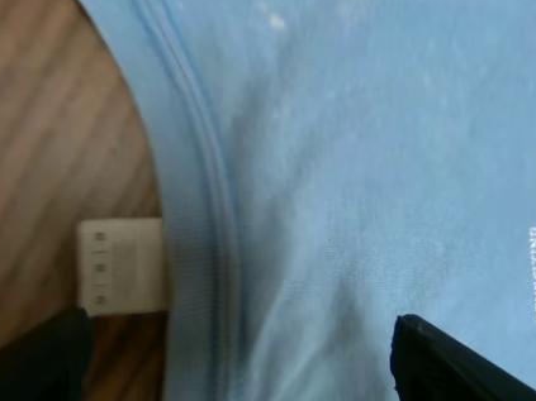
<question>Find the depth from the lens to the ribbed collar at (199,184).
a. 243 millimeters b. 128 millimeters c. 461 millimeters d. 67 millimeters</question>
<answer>b</answer>
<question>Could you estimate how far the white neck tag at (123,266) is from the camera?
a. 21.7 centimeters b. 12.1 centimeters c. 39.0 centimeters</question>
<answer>b</answer>
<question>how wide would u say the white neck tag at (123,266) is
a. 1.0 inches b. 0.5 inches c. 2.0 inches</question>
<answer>a</answer>
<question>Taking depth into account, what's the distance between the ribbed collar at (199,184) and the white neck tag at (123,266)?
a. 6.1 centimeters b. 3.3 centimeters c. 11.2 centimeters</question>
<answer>b</answer>
